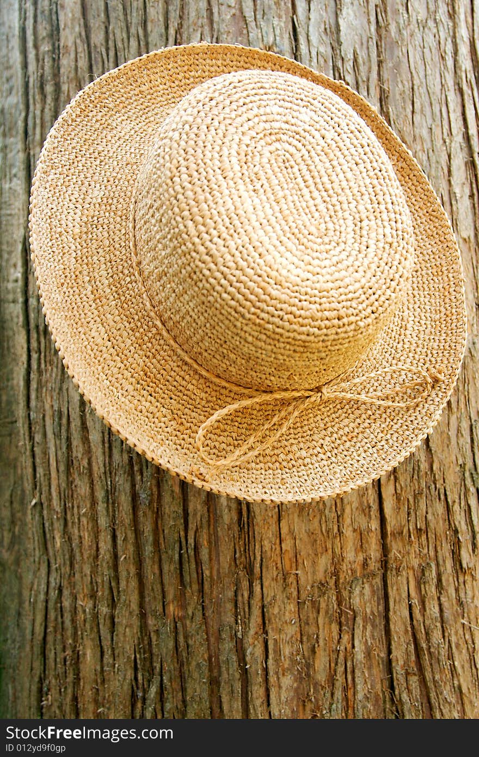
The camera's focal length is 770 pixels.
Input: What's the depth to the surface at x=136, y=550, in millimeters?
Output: 665
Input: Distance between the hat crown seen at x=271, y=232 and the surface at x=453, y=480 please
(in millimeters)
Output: 329
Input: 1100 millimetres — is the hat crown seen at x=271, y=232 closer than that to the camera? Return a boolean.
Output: True
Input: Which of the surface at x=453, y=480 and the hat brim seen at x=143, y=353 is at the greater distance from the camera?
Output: surface at x=453, y=480
